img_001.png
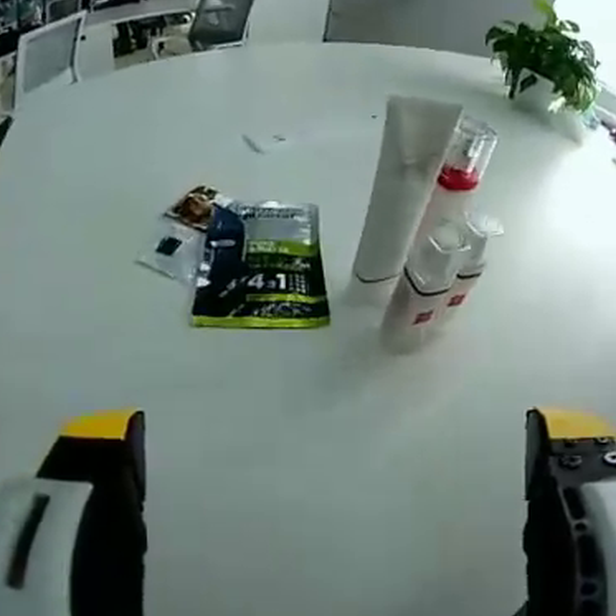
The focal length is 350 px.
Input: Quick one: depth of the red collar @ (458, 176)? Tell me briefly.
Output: Roughly 9.6 in.
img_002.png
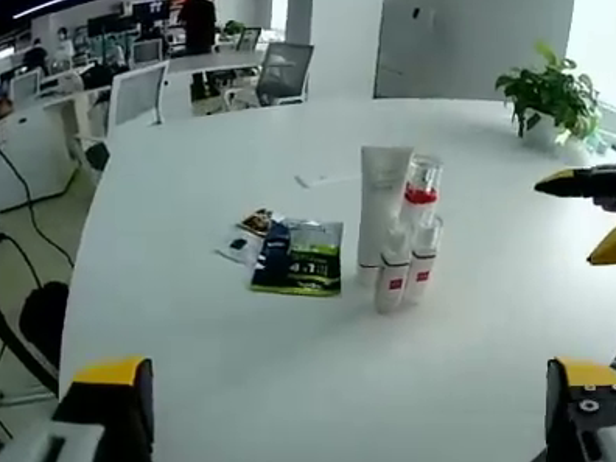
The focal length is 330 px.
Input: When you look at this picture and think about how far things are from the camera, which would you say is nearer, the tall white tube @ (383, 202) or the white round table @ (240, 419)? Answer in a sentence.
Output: Pretty sure it's the white round table.
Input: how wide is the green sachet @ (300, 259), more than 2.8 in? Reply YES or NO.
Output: YES
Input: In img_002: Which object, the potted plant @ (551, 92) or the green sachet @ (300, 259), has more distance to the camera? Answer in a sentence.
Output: That's the potted plant.
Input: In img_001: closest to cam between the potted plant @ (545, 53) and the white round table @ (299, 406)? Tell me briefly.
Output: Closer: the white round table
